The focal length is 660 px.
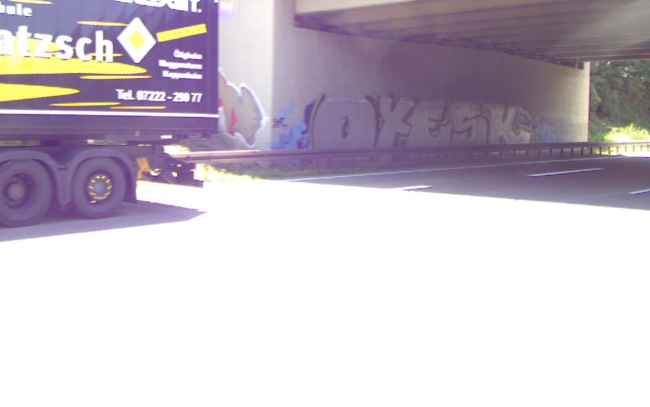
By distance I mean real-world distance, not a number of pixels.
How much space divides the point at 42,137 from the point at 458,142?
79.3ft

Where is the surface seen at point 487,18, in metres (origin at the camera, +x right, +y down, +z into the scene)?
(6.42, -7.16, 27.36)

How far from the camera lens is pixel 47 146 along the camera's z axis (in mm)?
9982

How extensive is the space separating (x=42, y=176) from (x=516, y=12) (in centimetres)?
1949

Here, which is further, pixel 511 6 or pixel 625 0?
pixel 511 6

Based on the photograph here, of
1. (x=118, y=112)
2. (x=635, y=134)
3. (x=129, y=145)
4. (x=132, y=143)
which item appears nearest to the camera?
(x=118, y=112)

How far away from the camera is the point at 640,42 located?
35049 millimetres

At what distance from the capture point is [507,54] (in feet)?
113

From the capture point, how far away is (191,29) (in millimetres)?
11137

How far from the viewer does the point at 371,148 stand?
2305 cm

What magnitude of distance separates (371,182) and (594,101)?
125 ft

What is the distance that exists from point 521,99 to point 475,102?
4.65m

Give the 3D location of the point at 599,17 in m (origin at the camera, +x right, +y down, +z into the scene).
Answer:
(10.64, -7.13, 27.73)

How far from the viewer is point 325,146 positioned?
2112cm

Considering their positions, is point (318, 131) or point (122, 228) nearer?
point (122, 228)

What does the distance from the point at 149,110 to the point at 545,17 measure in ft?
65.0

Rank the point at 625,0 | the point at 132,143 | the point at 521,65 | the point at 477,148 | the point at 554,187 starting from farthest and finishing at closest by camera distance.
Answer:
1. the point at 521,65
2. the point at 477,148
3. the point at 625,0
4. the point at 554,187
5. the point at 132,143

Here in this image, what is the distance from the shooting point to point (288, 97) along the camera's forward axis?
74.5 ft

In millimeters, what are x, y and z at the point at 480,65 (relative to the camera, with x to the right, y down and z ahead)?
(7218, -6336, 32549)

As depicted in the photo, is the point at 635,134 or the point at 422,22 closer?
the point at 422,22

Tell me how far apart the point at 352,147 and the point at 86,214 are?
1274 cm

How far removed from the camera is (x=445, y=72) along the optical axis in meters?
30.2

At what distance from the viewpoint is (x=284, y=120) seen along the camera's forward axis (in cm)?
2267
